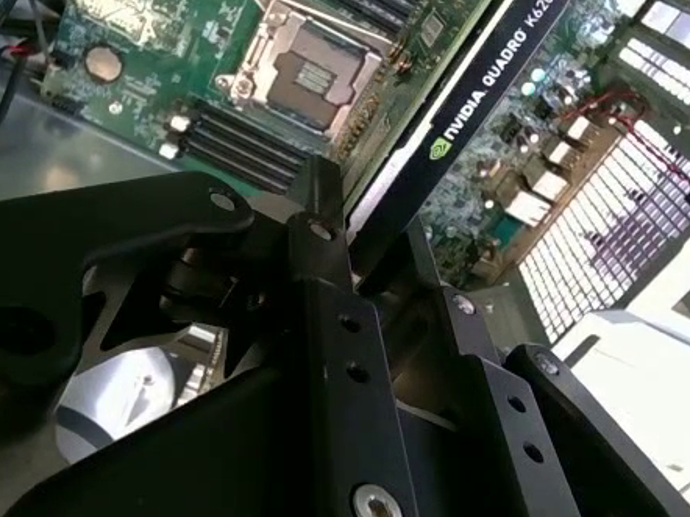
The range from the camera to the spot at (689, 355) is 51.0 cm.
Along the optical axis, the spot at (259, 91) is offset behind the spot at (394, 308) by 23.3 cm.
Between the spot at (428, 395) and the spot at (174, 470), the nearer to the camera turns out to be the spot at (174, 470).
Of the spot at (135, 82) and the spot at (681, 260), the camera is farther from the spot at (135, 82).
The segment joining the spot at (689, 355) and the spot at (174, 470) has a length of 53.8 cm.
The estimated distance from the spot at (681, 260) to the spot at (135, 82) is 30.4 cm.
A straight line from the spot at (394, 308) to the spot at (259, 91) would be 26.5 cm long.
